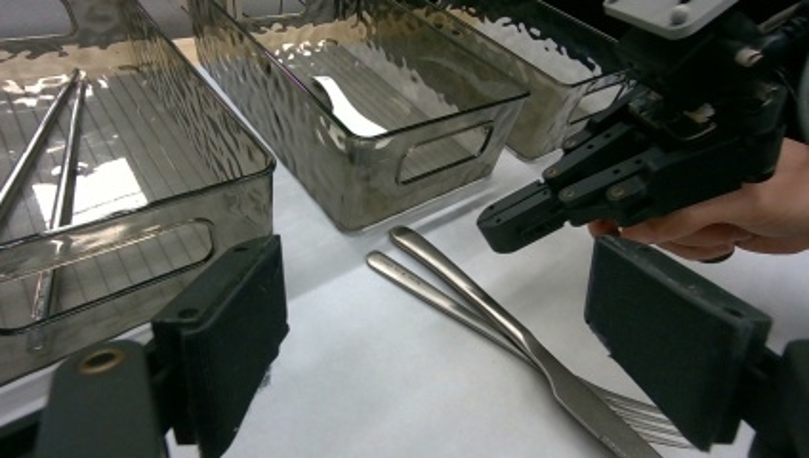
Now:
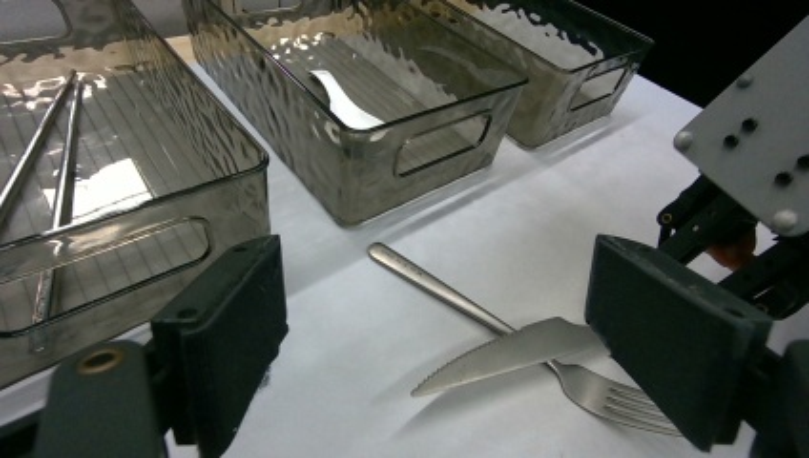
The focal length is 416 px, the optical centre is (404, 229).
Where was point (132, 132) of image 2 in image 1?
[134, 132]
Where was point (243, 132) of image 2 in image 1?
[250, 136]
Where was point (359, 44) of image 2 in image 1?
[362, 52]
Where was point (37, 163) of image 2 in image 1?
[38, 160]
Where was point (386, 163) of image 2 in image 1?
[389, 170]
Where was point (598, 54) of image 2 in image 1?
[596, 70]
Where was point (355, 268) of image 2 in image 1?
[355, 274]
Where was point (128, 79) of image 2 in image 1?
[131, 79]
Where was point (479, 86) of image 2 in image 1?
[481, 98]
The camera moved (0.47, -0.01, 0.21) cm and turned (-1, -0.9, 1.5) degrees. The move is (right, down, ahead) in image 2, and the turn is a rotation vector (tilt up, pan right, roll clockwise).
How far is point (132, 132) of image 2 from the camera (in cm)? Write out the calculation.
Same point in image 1: (134, 132)
Lens distortion: small
Corrected for the turn = (134, 132) rotated by (1, 0.9, -1.5) degrees = (140, 132)
Parallax in x = 140 − 132 = 8 px, too small to triangulate
Depth ≈ 29.8 cm
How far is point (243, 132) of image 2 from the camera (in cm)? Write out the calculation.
Same point in image 1: (250, 136)
Lens distortion: small
Corrected for the turn = (250, 136) rotated by (1, 0.9, -1.5) degrees = (254, 133)
Parallax in x = 254 − 243 = 11 px
Pixels from centre = 254 − 404 = -150 px
Depth = (focal length × move right − pixels from centre × move ahead) / parallax = (416 × 0.47 − (-150) × 0.21) / 11 = (195.52 − (-31.5)) / 11 = 227.02 / 11 = 20.6 cm
